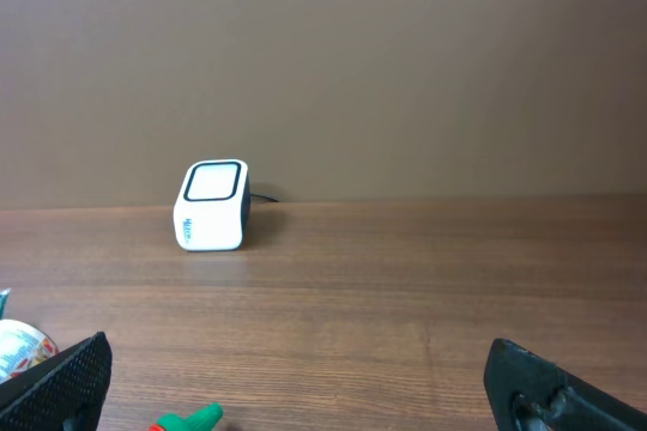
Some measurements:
[request] How far should I advance the hand so its fingertips are level with the white barcode scanner?
[reply] 38.6 cm
[request] Must the jaws be moved left so they line up with the white barcode scanner?
[reply] Yes
